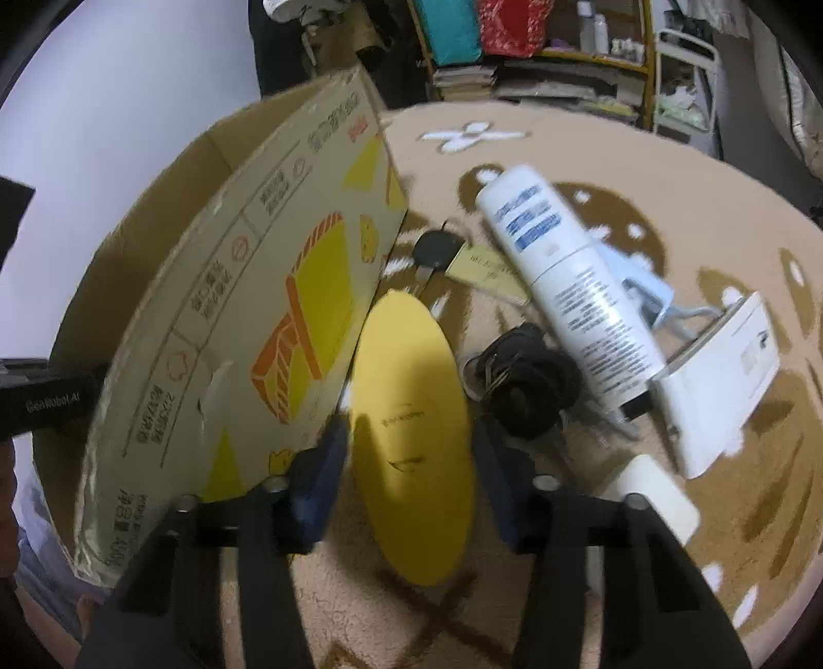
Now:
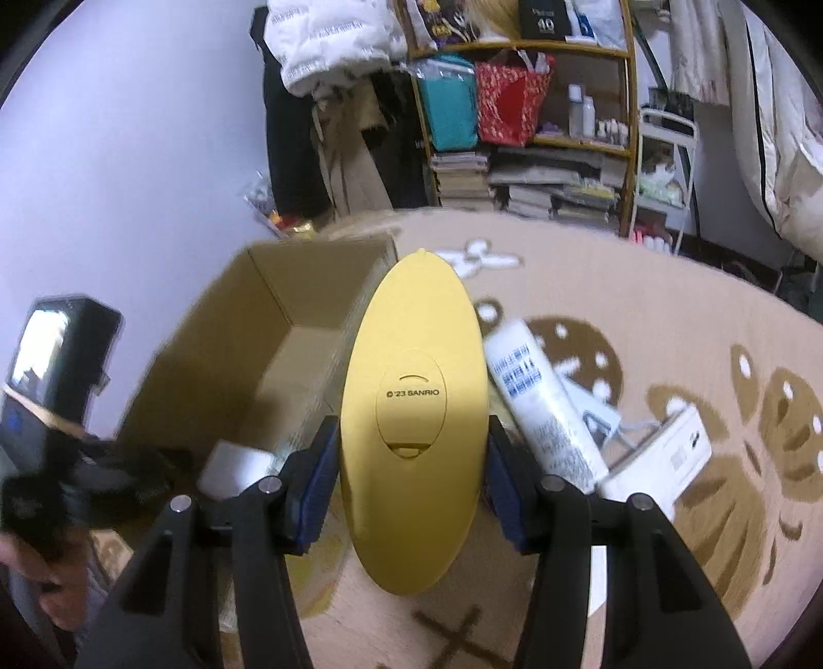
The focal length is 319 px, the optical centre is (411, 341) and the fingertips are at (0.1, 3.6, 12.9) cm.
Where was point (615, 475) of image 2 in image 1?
[675, 370]
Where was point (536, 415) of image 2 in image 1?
[556, 275]
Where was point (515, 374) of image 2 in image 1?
[523, 220]
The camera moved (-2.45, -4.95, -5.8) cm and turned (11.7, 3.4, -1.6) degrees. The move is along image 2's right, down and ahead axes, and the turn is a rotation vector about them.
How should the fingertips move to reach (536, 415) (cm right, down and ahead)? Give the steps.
Same point in image 1: (556, 275)
Lens distortion: too large to triangulate
Depth by eye ≈ 19.4 cm
Right of the camera ≈ 8.2 cm
Down from the camera ≈ 4.9 cm
From the fingertips = (right, down, depth) − fingertips = (8.2, 4.9, 19.4) − (0.1, 3.6, 12.9) = (8.1, 1.3, 6.5) cm
Would the fingertips close on that exact spot? no
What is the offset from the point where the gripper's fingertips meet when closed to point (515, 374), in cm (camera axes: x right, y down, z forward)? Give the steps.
Same point in image 1: (523, 220)
Lens distortion: too large to triangulate
Depth by eye ≈ 20.7 cm
Right of the camera ≈ 7.1 cm
Down from the camera ≈ 2.3 cm
From the fingertips = (right, down, depth) − fingertips = (7.1, 2.3, 20.7) − (0.1, 3.6, 12.9) = (7.0, -1.3, 7.8) cm
Would the fingertips close on that exact spot? no
